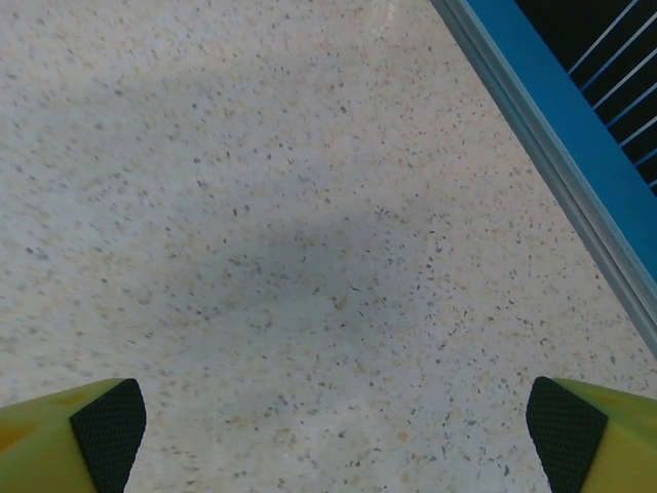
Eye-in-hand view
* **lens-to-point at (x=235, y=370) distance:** 0.187 m
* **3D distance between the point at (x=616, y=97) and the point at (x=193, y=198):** 0.312 m
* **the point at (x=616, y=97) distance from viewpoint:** 0.298 m
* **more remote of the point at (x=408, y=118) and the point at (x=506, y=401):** The point at (x=408, y=118)
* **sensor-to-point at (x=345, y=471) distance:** 0.178 m
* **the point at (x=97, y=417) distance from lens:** 0.077 m
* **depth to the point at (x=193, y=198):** 0.218 m
